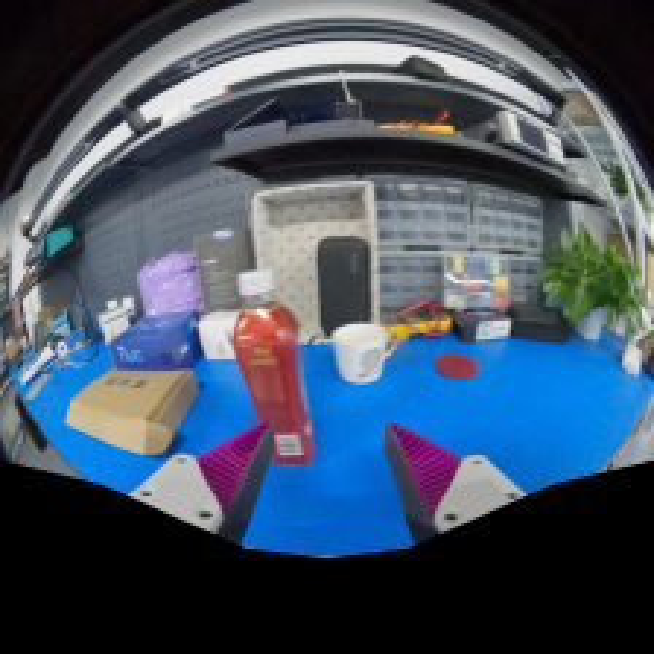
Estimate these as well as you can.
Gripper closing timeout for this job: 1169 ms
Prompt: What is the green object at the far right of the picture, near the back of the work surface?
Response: It is a leafy potted plant.

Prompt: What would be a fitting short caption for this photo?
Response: Gripper over a cluttered workbench

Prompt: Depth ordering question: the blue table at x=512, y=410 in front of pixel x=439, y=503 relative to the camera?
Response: no

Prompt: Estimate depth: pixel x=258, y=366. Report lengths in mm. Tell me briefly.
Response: The camera sees pixel x=258, y=366 at a depth of 204 mm.

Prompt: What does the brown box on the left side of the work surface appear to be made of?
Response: Cardboard

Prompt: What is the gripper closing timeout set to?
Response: The gripper closing timeout is set to 1169 ms.

